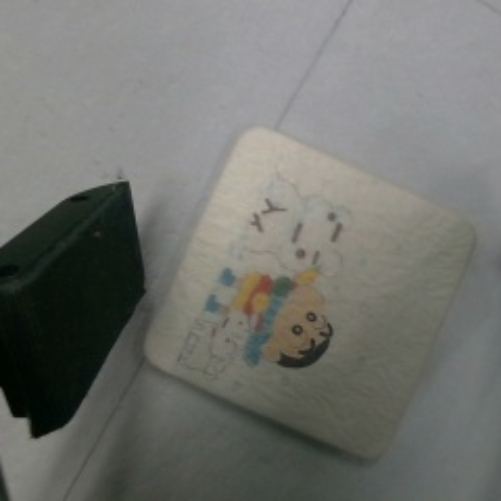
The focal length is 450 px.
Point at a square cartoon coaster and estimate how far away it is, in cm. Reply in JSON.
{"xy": [299, 320], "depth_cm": 9.7}
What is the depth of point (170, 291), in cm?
9.7
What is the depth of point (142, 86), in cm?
10.1
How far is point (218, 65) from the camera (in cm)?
10.2
